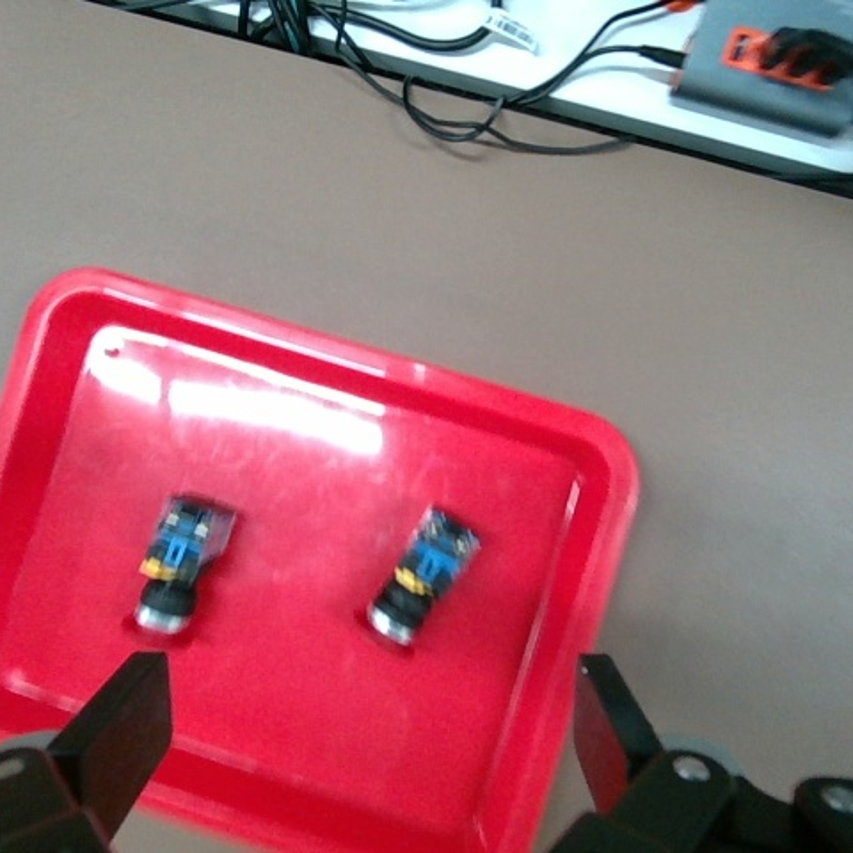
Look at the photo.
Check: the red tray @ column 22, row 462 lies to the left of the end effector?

yes

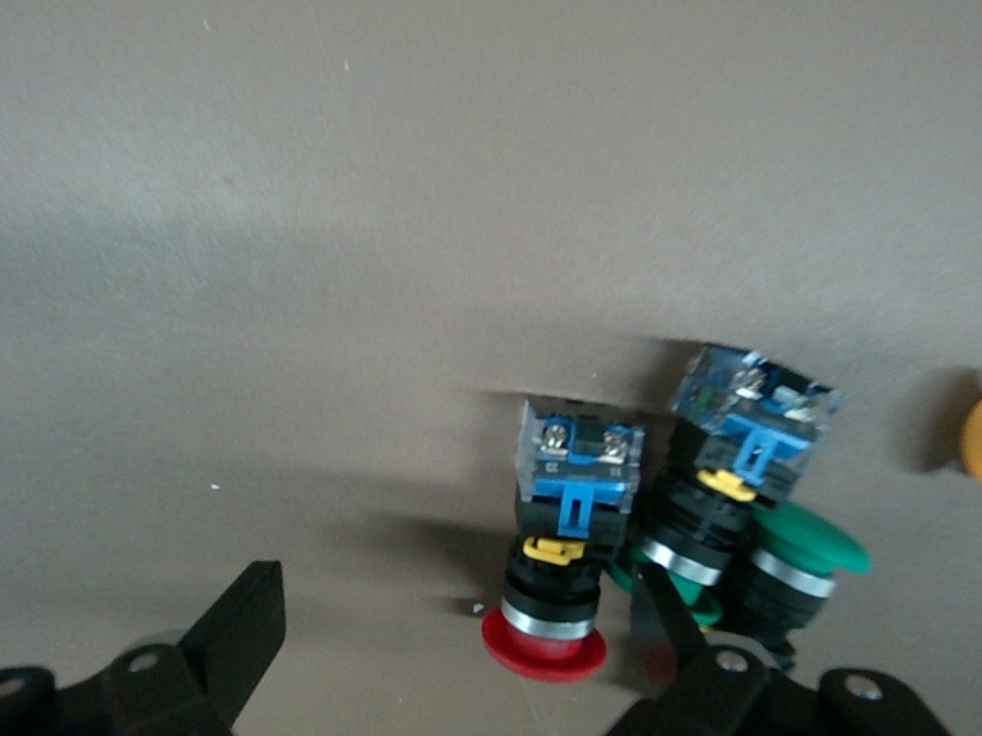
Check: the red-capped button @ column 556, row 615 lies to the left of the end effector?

no

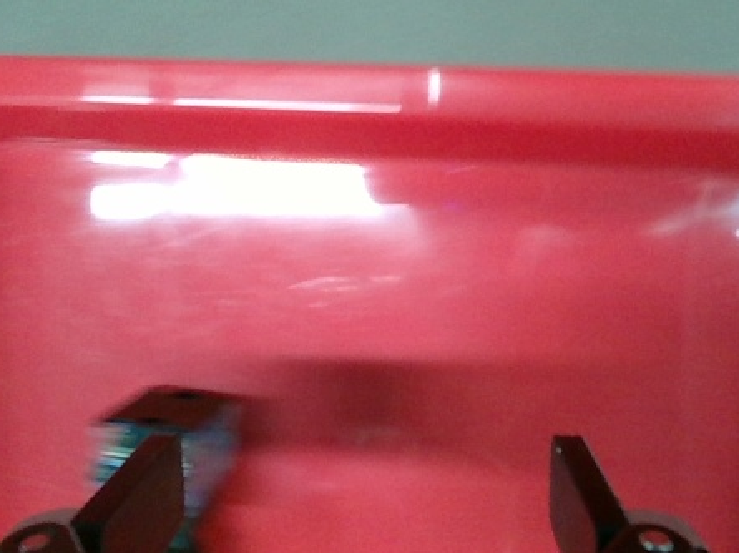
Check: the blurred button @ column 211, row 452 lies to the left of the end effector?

yes

